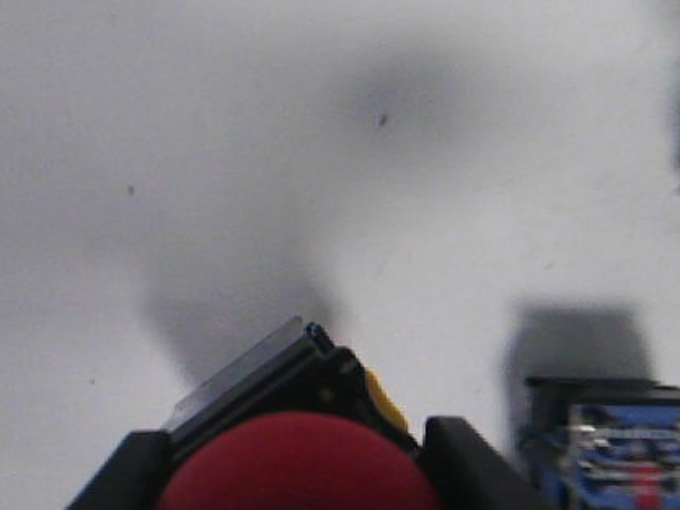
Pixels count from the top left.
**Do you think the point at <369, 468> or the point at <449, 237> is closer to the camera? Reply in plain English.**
The point at <369, 468> is nearer.

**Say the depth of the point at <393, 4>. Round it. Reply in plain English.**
Around 20 cm.

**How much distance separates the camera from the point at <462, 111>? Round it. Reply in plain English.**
It's about 20 cm away.

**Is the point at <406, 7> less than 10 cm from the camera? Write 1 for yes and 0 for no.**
0

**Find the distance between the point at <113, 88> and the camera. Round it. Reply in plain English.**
It's about 19 cm away.

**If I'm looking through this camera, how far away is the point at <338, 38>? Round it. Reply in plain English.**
It's roughly 20 cm from the lens.

